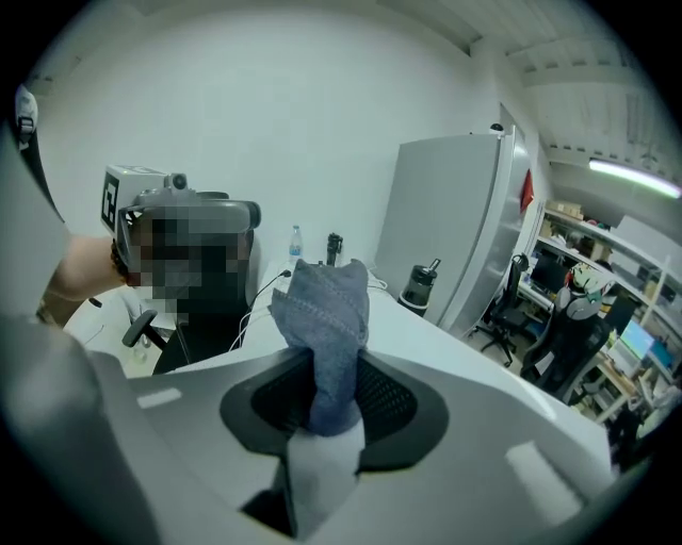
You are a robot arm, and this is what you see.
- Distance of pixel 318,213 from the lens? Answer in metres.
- Around 0.856 m.
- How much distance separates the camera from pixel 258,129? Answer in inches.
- Roughly 23.3 in from the viewpoint.
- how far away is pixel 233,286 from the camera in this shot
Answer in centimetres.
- It's about 78.1 cm away.
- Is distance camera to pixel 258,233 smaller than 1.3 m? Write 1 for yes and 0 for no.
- 1
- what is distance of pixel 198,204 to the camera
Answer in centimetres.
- Roughly 9.3 cm.
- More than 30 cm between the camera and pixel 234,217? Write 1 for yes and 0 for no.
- 0
